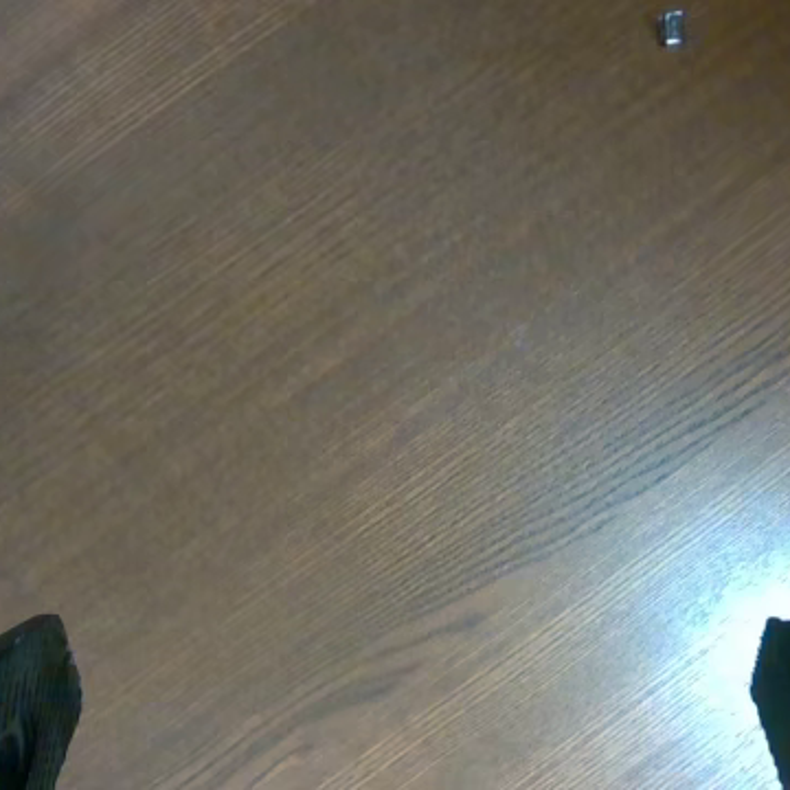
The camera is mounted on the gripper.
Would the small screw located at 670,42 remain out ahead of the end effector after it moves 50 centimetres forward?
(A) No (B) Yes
A
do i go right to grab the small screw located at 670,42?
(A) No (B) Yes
B
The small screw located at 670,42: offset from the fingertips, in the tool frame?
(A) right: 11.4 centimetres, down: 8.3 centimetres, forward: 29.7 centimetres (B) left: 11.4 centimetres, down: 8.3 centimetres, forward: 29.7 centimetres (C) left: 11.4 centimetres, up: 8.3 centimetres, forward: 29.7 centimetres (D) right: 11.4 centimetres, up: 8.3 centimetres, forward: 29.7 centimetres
D
